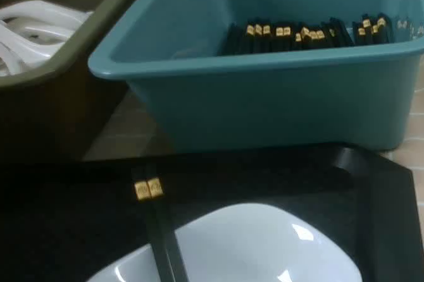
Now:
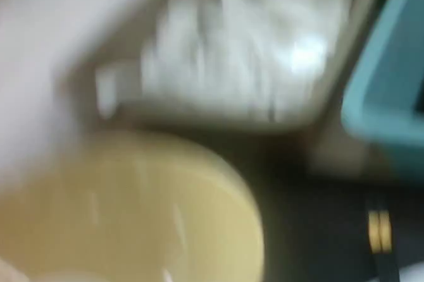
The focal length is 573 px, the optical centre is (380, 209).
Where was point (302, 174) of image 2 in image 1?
[60, 164]
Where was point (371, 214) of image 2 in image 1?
[139, 183]
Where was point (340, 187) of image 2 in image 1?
[107, 169]
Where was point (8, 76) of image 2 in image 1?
out of view
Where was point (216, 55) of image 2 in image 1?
out of view
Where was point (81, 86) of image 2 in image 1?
out of view
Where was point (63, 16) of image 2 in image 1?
out of view
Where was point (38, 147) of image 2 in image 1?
out of view
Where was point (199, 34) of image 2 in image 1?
out of view
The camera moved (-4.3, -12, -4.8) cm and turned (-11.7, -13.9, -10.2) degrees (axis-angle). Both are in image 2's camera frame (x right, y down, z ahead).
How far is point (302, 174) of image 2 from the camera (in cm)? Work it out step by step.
In image 1: (60, 164)
Lens distortion: small
Without the rotation = (60, 164) rotated by (11.7, 13.9, 10.2) degrees = (235, 11)
Shift in y = 11 − 174 = -163 px
Pixels from centre = 11 − 209 = -198 px
Depth = (focal length × move down − pixels from centre × move ahead) / shift = (573 × (-12) − (-198) × (-4.8)) / (-163) = (-6876 − 950.4) / (-163) = -7826.4 / (-163) = 48.0 cm
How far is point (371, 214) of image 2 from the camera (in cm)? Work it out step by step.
In image 1: (139, 183)
Lens distortion: small
Without the rotation = (139, 183) rotated by (11.7, 13.9, 10.2) degrees = (302, 39)
Shift in y = 39 − 214 = -175 px
Pixels from centre = 39 − 209 = -170 px
Depth = (focal length × move down − pixels from centre × move ahead) / shift = (573 × (-12) − (-170) × (-4.8)) / (-175) = (-6876 − 816) / (-175) = -7692 / (-175) = 44.0 cm
